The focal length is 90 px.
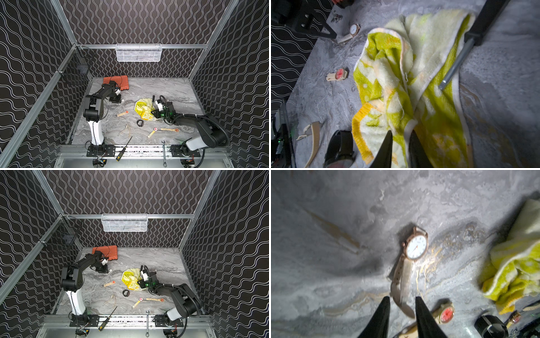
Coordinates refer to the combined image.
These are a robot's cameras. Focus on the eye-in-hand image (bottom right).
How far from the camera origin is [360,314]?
127 millimetres

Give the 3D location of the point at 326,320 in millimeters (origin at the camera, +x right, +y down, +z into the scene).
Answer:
(-95, 82, 116)

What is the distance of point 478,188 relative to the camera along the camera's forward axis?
11.4 centimetres

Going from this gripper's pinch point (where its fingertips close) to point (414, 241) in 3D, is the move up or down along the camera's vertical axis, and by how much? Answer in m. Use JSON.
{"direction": "up", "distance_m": 0.058}

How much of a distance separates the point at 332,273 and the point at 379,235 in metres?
0.063

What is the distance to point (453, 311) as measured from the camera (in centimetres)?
16.2

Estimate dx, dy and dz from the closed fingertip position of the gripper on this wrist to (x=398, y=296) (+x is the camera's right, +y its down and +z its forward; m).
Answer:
(-0.005, -0.003, 0.007)

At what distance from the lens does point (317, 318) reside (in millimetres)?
112

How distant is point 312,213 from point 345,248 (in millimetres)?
36

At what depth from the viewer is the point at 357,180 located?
0.080 metres

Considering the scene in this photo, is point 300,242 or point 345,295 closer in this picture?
point 300,242

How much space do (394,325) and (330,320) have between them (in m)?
0.089

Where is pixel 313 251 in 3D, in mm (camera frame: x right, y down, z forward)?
(-85, 2, 88)

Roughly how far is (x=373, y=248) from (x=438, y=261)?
0.090m

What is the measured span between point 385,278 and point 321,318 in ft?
0.288

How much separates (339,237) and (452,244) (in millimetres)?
134

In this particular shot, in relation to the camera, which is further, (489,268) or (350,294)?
(489,268)

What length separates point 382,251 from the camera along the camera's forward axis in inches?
4.20

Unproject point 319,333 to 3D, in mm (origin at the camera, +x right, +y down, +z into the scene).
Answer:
(-107, 100, 119)

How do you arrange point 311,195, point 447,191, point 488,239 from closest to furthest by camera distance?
point 311,195
point 447,191
point 488,239

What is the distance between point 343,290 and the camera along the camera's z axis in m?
0.109

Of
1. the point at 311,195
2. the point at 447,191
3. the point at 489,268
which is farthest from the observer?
the point at 489,268

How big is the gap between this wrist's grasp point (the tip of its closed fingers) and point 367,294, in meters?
0.052

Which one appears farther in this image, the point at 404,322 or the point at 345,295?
the point at 404,322

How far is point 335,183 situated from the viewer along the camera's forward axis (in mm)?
77

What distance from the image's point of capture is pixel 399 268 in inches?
4.47

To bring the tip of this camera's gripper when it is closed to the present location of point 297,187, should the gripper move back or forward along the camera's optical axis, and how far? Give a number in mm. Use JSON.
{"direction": "back", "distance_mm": 23}
